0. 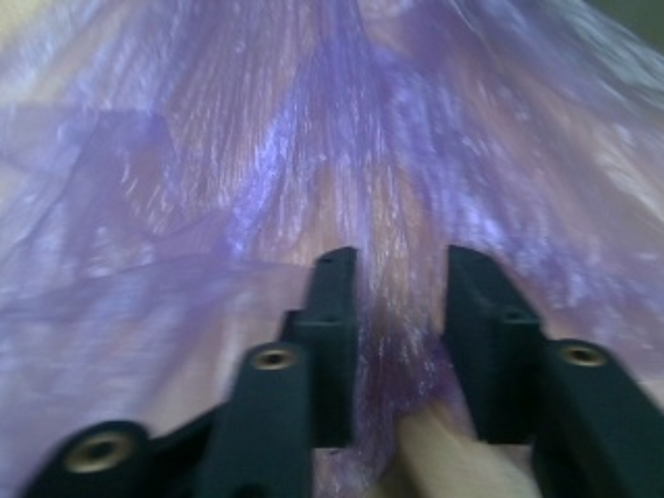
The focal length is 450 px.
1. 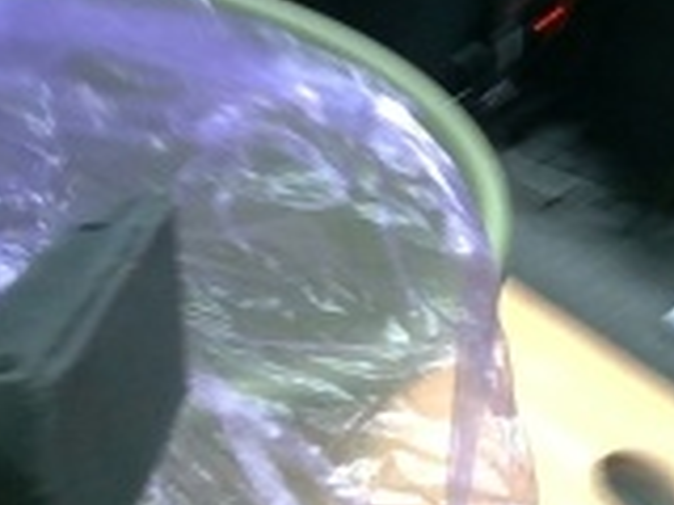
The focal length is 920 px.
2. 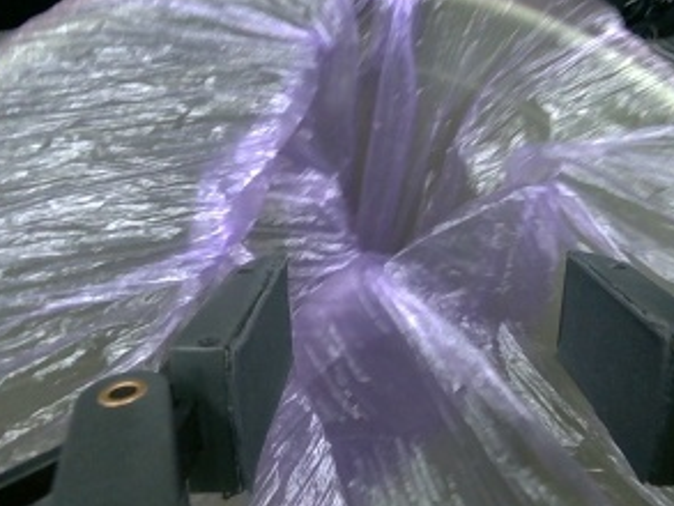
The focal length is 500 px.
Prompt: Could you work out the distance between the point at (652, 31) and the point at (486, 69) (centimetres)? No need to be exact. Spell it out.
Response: One hundred eighty-four centimetres

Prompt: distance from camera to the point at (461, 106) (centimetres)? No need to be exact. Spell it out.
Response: Seventeen centimetres

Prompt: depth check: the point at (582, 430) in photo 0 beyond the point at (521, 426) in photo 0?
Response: No

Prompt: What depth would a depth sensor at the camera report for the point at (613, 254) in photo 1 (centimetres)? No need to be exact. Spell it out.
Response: One hundred ninety-one centimetres

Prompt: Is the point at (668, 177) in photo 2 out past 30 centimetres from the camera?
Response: No

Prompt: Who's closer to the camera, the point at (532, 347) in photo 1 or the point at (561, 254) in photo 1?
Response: The point at (532, 347) in photo 1

